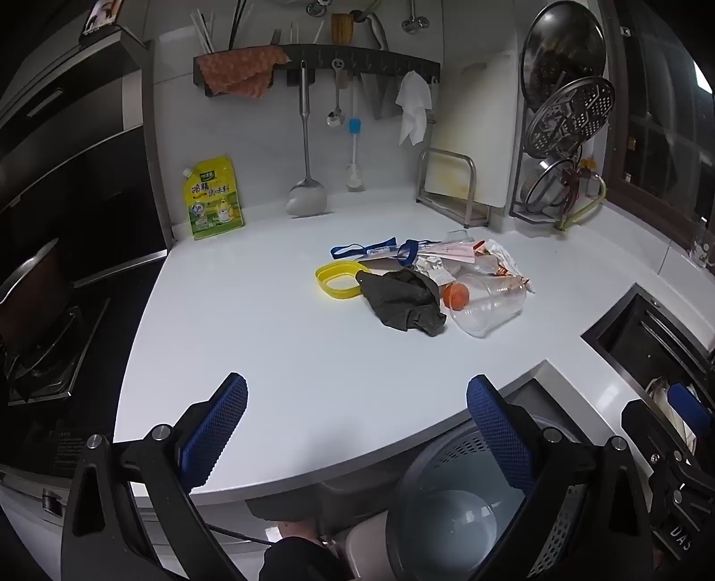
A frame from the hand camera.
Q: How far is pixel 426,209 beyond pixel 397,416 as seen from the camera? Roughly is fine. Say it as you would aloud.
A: forty-eight centimetres
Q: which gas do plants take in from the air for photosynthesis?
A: carbon dioxide
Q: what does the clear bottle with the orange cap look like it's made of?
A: it looks like it's made of clear plastic.
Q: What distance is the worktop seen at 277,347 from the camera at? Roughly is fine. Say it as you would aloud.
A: twenty-nine centimetres
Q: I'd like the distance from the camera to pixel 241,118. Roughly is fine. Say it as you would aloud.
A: forty-seven centimetres
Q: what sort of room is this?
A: it looks like a kitchen, with a stove on the left and a sink on the right.
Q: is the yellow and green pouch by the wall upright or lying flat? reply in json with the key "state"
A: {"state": "upright"}
